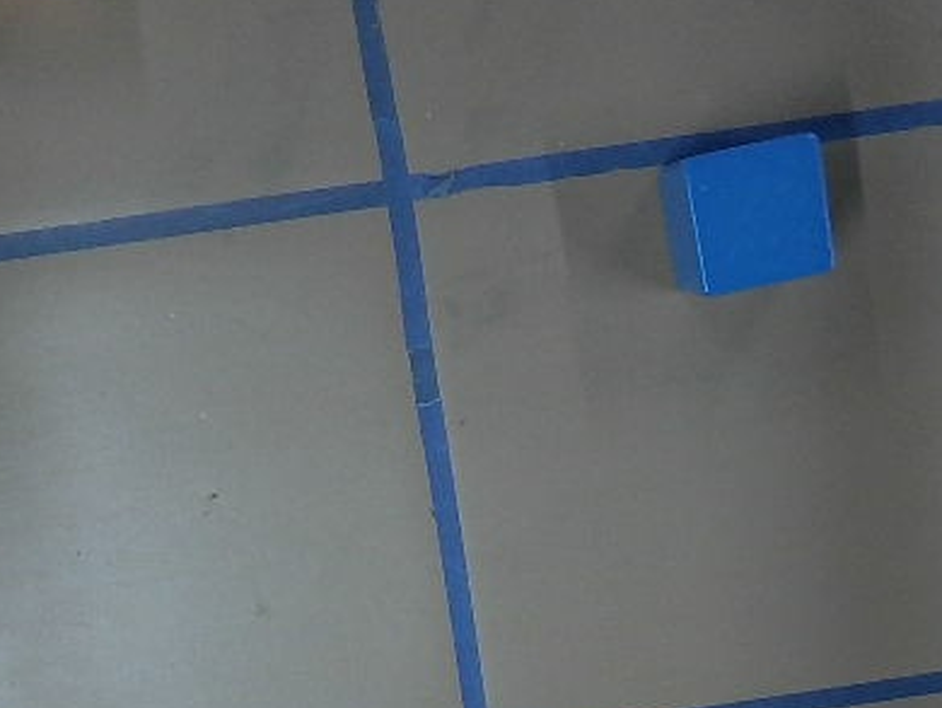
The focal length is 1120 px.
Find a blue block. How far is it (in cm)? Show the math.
Location: (747, 211)
Edges: (735, 147), (763, 285)
Size in pixels = sqrt((763 - 735)**2 + (285 - 147)**2) = 141 px
Actual size ~ 5.0 cm
Distance = focal length * actual size / size in pixels = 1120 * 5.0 / 141 = 39.7 cm
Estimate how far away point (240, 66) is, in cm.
42.7
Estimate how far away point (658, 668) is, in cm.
49.2
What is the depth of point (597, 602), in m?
0.483
